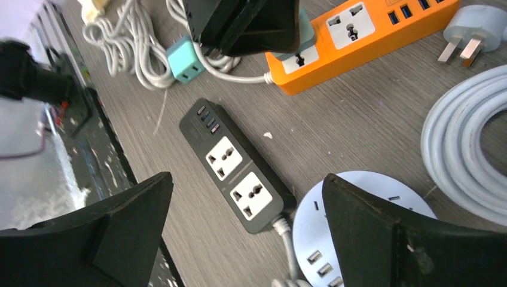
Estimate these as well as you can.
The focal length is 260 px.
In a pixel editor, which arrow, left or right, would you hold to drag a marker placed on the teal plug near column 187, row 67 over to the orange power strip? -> right
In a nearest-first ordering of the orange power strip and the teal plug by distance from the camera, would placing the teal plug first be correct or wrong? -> wrong
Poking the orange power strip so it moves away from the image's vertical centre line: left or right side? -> left
